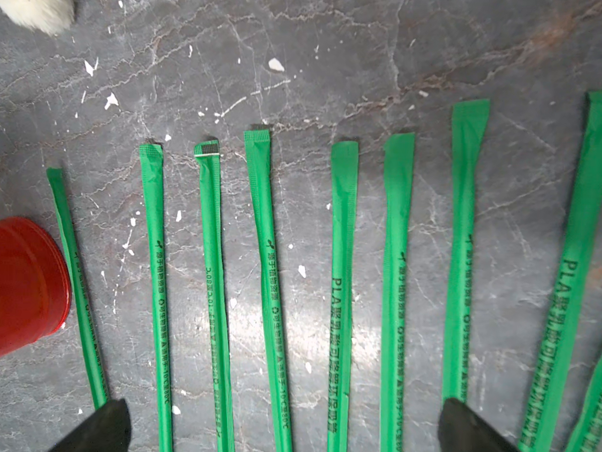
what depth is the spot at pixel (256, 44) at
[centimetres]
17.1 centimetres

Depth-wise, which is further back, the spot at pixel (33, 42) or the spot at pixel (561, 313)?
the spot at pixel (33, 42)

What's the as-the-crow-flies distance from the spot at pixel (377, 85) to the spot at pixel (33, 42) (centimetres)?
22.7 centimetres

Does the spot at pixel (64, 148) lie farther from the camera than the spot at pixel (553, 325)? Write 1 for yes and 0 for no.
1

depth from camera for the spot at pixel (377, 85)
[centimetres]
15.9 centimetres

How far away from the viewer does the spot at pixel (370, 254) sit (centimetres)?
17.3 centimetres

